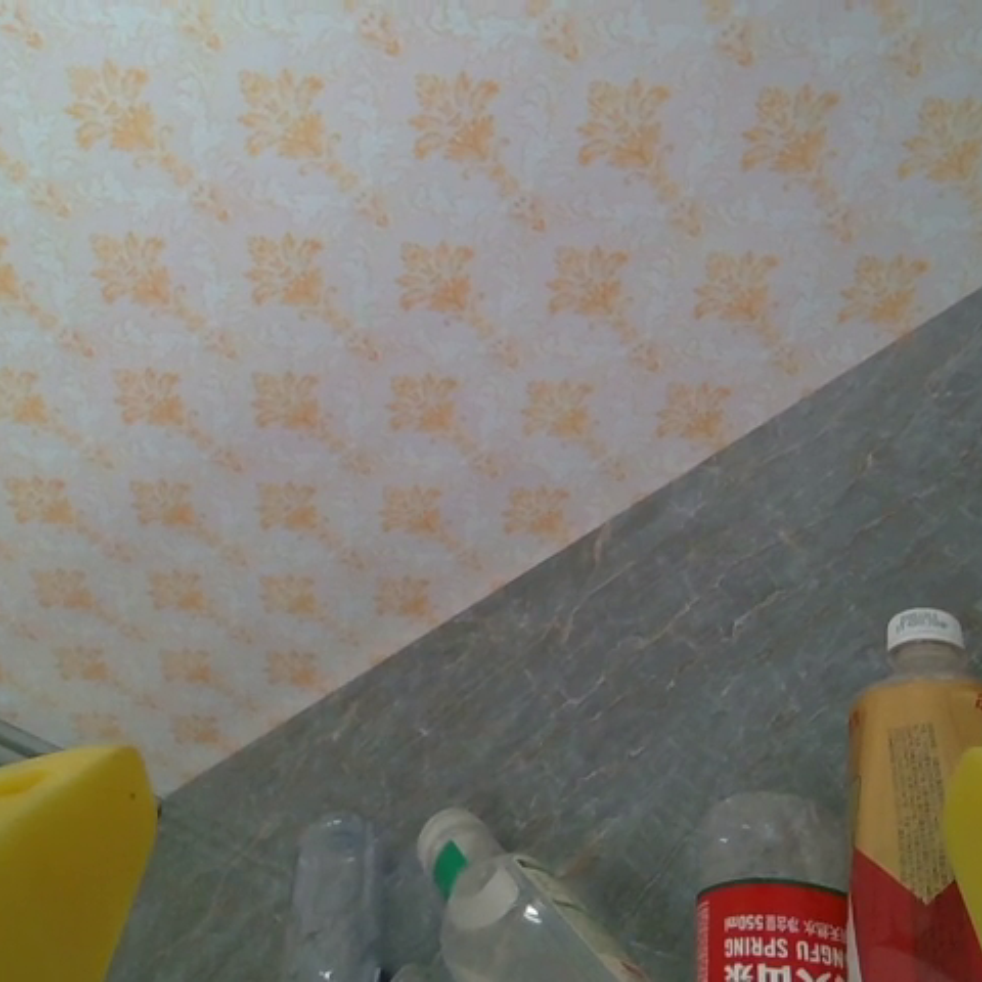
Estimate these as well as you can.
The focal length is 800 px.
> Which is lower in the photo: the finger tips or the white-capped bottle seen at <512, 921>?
The white-capped bottle seen at <512, 921>.
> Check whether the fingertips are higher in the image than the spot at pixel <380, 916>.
Yes.
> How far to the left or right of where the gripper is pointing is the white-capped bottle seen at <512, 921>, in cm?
1.6cm to the left.
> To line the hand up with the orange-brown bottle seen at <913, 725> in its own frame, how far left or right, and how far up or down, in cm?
13.5cm to the right; 13.5cm down.
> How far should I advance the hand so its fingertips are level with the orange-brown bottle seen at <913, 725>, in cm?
Roughly 15.5cm.
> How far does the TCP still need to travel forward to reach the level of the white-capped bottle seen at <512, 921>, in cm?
Roughly 16.9cm.
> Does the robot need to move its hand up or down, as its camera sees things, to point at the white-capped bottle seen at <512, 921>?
Down.
